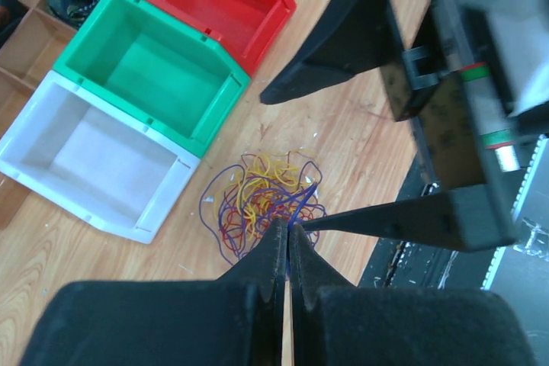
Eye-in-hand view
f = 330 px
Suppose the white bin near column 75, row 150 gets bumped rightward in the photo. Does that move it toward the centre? Yes
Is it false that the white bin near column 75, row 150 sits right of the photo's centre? Yes
